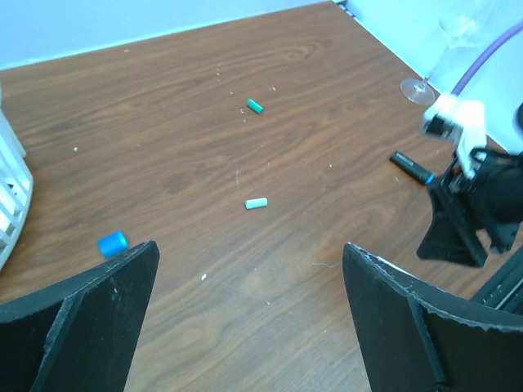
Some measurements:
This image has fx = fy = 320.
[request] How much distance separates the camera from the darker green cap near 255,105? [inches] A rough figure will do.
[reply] Roughly 22 inches.
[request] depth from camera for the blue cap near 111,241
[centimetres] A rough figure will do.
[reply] Roughly 39 centimetres.
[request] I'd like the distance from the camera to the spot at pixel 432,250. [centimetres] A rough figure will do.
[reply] Roughly 34 centimetres.
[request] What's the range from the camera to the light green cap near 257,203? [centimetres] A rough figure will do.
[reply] Roughly 47 centimetres.
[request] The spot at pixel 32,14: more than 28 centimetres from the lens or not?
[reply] Yep.
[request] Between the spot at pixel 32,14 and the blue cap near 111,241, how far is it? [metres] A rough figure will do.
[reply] Roughly 0.39 metres.
